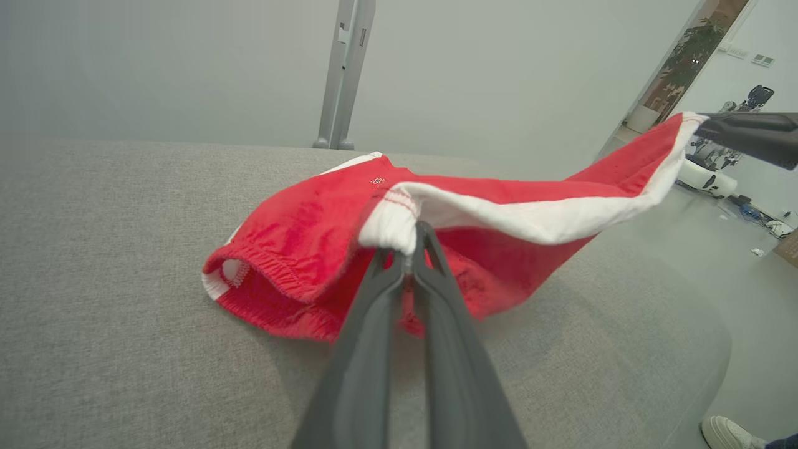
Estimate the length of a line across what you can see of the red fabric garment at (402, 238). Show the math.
True span ≈ 29.8 cm
Opposite edges: (202, 269), (661, 200)
Span in pixels = sqrt((661 - 202)^2 + (269 - 200)^2) = 464 px
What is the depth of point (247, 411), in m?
0.165
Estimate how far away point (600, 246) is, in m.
0.459
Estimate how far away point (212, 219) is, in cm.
26.3
